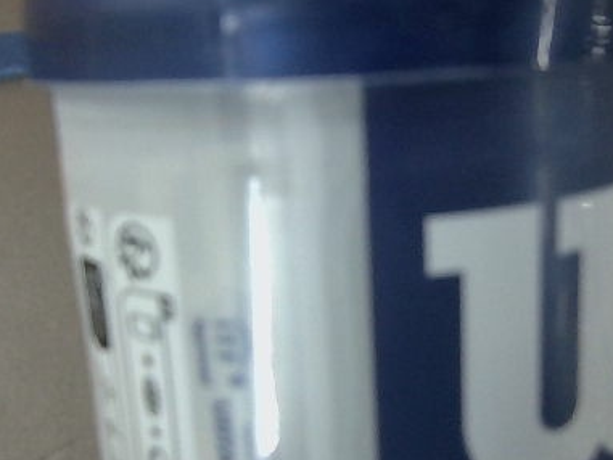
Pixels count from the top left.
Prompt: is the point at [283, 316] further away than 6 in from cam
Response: Nope

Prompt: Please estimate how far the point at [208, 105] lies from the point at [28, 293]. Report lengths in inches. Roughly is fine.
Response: They're about 4 in apart.

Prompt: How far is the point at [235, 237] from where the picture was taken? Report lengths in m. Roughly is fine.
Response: It's roughly 0.06 m from the lens.

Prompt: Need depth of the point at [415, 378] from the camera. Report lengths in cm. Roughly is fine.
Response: 7 cm, roughly.

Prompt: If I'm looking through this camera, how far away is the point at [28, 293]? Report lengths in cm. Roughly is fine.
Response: It's 14 cm away.

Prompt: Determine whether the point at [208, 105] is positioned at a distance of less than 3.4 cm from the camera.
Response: Nope

